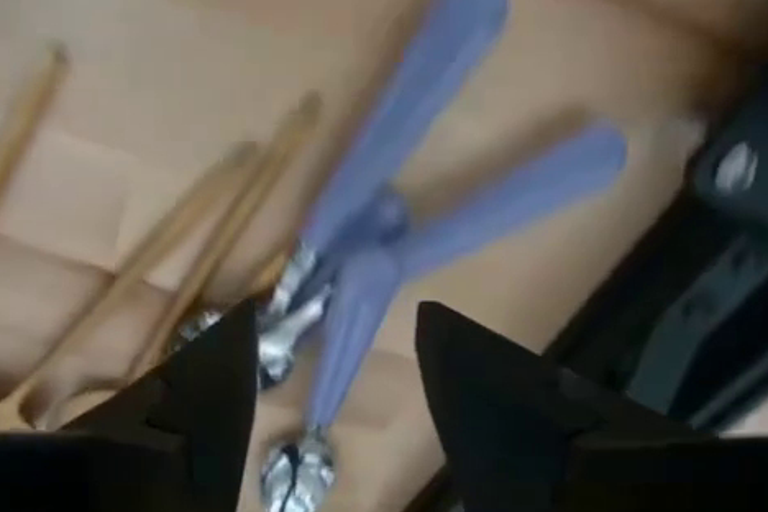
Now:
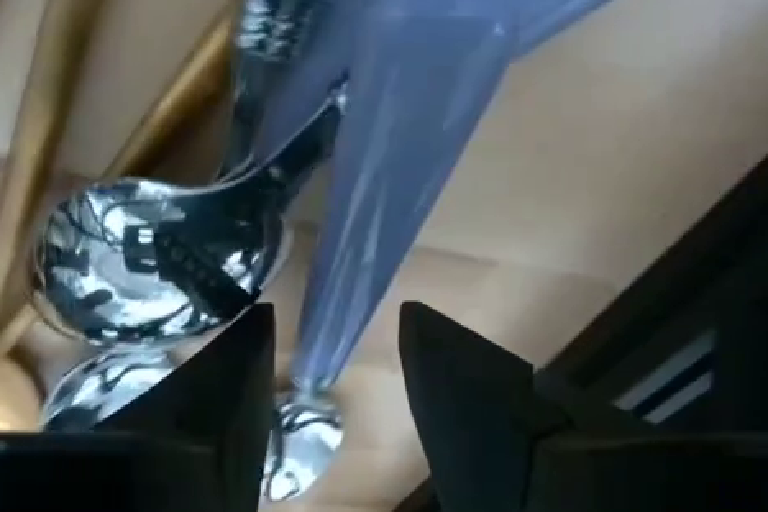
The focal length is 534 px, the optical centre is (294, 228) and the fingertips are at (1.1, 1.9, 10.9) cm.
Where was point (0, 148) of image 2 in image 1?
[173, 286]
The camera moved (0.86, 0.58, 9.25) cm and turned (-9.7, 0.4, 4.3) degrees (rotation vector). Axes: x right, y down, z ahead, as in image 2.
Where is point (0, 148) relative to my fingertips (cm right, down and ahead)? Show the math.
In image 1: (173, 286)
Lens distortion: small
With the camera's turn undone = (173, 286) rotated by (9.7, -0.4, -4.3) degrees = (171, 204)
Disparity in x = 171 - 0 = 171 px
Pixels from centre = 171 - 294 = -123 px
Depth = (focal length * move right - pixels from centre * move ahead) / disparity = (534 * 0.86 - (-123) * 9.25) / 171 = (459.24 - (-1137.75)) / 171 = 1596.99 / 171 = 9.3 cm
Right of the camera = (x - centre x) * depth / focal length = (0 - 294) * 9.3 / 534 = -5.1 cm
Down from the camera = (y - centre y) * depth / focal length = (148 - 228) * 9.3 / 534 = -1.4 cm
From the fingertips = (right, down, depth) - fingertips = (-5.1, -1.4, 9.3) - (1.1, 1.9, 10.9) = (-6.2, -3.3, -1.6) cm
Between the fingers? no
